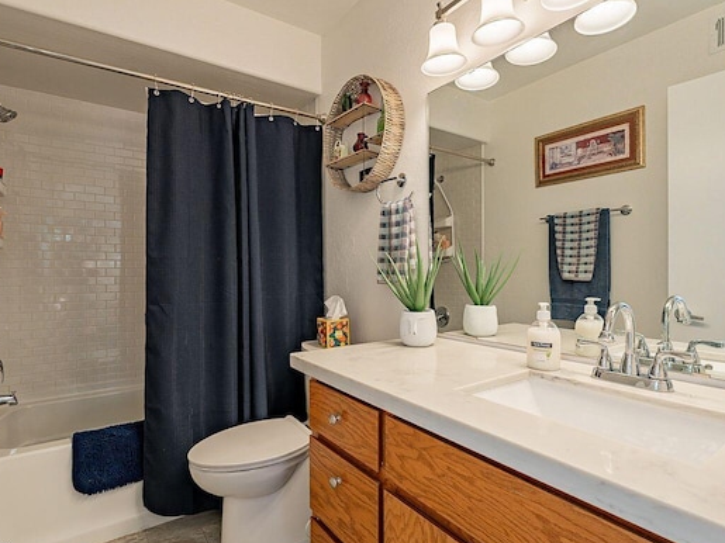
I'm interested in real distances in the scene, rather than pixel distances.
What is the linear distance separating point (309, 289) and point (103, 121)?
5.94 ft

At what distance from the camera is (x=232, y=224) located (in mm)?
1907

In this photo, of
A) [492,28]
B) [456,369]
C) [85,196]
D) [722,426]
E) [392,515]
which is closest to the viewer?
[722,426]

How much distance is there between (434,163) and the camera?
164 cm

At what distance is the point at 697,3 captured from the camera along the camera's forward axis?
0.97 metres

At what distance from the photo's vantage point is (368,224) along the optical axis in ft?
6.51

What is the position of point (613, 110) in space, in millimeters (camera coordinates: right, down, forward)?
(705, -454, 1135)

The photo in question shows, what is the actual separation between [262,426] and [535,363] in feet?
4.09

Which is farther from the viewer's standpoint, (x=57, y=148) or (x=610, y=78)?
(x=57, y=148)

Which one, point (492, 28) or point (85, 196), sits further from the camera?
point (85, 196)

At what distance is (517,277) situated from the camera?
4.50 feet

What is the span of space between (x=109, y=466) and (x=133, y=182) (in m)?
1.82

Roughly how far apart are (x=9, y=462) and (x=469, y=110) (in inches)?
88.2

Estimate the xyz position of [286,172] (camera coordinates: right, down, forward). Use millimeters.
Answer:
(-398, -518, 2100)

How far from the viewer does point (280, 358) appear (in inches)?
81.2

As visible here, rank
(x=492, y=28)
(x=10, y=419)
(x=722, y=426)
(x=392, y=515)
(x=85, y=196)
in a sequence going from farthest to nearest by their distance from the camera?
(x=85, y=196) > (x=10, y=419) > (x=492, y=28) > (x=392, y=515) > (x=722, y=426)

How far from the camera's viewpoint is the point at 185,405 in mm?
1776

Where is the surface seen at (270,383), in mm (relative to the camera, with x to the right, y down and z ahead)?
(-466, 569, 2029)

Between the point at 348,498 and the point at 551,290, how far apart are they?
864mm

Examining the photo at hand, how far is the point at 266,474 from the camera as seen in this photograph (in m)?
1.50

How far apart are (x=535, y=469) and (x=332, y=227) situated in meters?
1.79

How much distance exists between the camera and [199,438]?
1804 mm

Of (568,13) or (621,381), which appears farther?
(568,13)
